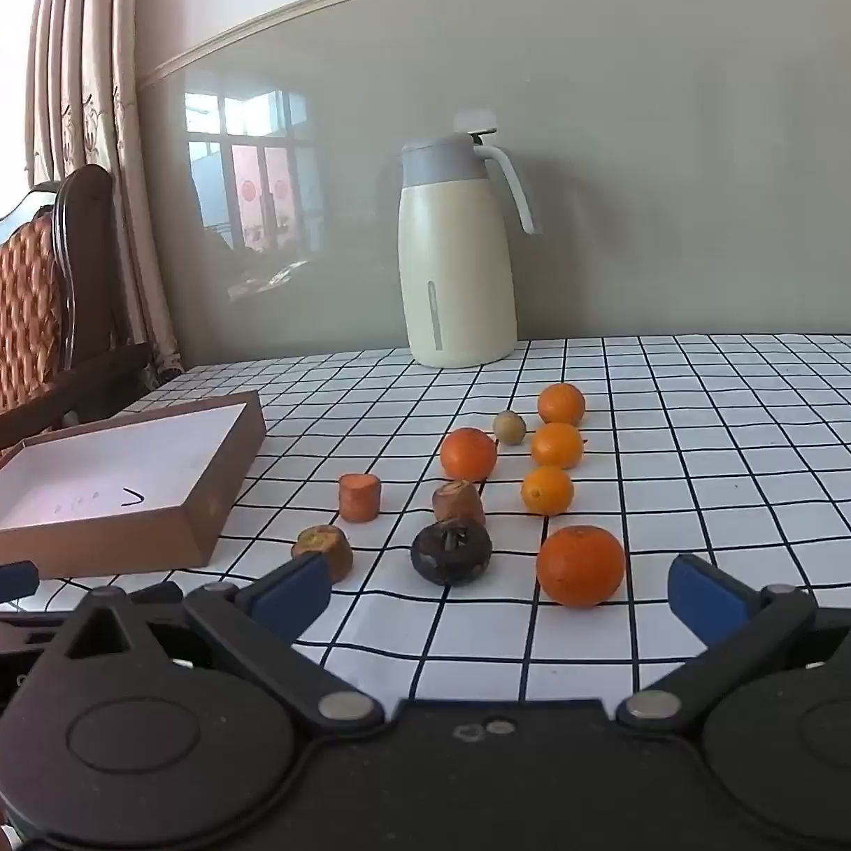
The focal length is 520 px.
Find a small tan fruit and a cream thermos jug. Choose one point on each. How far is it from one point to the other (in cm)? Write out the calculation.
Small tan fruit: at (508, 424), depth ≈ 40.4 cm
Cream thermos jug: at (453, 254), depth ≈ 55.1 cm
Offset in the image plane ≈ 19.9 cm
Depth offset = 55.1 − 40.4 = 14.7 cm
Straight-line distance = √(offset in the image plane² + depth offset²) = √(19.9² + 14.7²) = 24.7 cm
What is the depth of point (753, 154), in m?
0.566
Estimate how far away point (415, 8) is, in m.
0.541
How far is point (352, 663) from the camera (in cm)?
21.9
